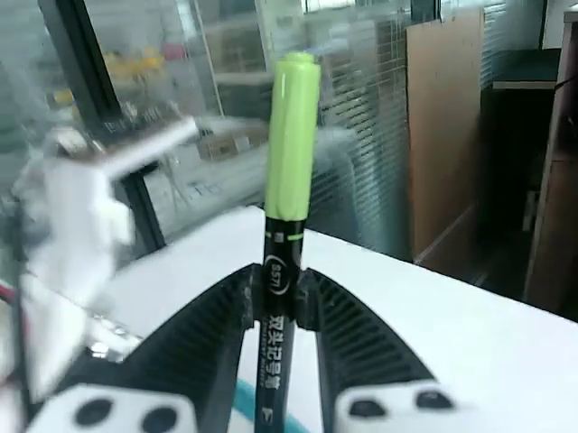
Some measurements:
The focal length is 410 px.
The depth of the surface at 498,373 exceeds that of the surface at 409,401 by 31.4 centimeters.
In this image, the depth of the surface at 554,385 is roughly 37.3 centimeters.
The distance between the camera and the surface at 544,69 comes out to 143.8 centimeters.
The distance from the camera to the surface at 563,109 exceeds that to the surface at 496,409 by 62.3 centimeters.
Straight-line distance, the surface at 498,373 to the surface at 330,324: 36.1 centimeters.
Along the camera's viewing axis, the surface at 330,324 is 10.4 centimeters out.
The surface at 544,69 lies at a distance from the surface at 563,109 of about 57.4 centimeters.
